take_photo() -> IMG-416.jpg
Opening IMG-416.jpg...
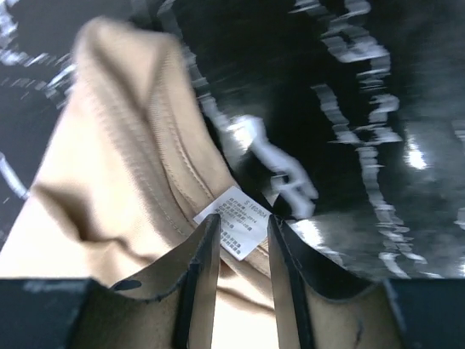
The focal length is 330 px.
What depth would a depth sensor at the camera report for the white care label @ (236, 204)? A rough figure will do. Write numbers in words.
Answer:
six inches
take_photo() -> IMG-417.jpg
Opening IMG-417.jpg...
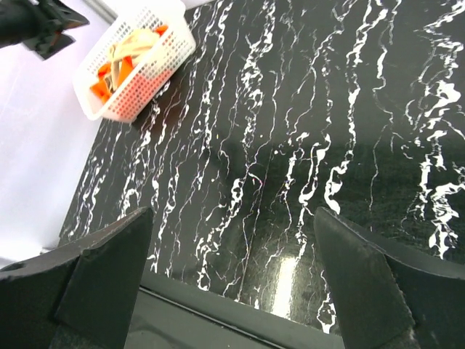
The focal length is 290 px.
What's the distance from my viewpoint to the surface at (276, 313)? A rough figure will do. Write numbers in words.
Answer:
sixteen inches
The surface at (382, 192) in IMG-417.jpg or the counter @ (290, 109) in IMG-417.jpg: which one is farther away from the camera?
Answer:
the counter @ (290, 109) in IMG-417.jpg
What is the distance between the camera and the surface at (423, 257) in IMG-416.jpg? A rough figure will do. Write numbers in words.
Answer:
five inches
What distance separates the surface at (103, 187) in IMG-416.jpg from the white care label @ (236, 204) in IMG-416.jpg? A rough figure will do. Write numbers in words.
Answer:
three inches
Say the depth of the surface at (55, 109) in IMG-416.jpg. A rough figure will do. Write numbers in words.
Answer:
six inches
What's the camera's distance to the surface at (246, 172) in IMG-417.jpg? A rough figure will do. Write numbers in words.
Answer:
twenty inches
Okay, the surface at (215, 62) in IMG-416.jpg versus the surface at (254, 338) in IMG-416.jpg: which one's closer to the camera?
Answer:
the surface at (215, 62) in IMG-416.jpg
